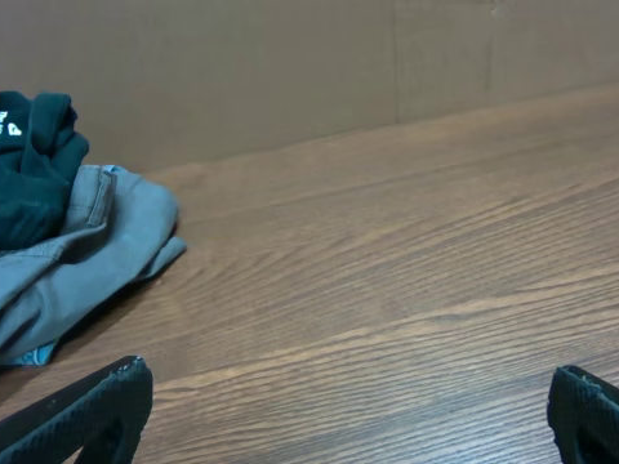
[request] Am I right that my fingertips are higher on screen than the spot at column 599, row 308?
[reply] No.
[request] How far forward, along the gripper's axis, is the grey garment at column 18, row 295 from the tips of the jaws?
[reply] 16.5 cm from the fingertips.
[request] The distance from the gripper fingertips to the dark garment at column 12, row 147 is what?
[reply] Estimated at 36.3 cm.
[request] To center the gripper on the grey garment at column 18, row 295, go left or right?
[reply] Should be left.
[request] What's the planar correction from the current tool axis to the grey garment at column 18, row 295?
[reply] Move 22.9 cm left and 9.1 cm down.
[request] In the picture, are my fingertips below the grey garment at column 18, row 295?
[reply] Yes.
